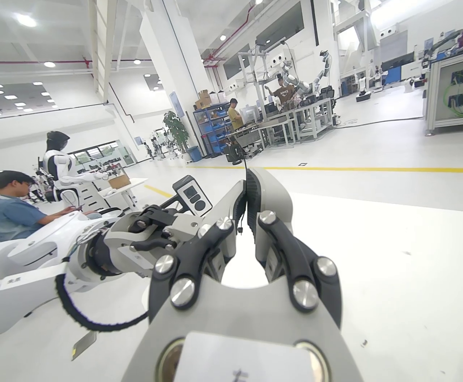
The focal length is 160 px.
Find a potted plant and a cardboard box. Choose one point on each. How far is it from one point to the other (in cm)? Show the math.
Potted plant: at (175, 127), depth ≈ 542.6 cm
Cardboard box: at (118, 182), depth ≈ 247.8 cm
Difference in the image plane ≈ 181.8 cm
Depth difference = 542.6 - 247.8 = 294.8 cm
Total distance = sqrt(difference in the image plane^2 + depth difference^2) = sqrt(181.8^2 + 294.8^2) = 346.3 cm
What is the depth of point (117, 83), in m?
6.020
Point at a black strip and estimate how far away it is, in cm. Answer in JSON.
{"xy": [315, 28], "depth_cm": 526.0}
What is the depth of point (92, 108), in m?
5.954
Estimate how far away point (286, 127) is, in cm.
419.7
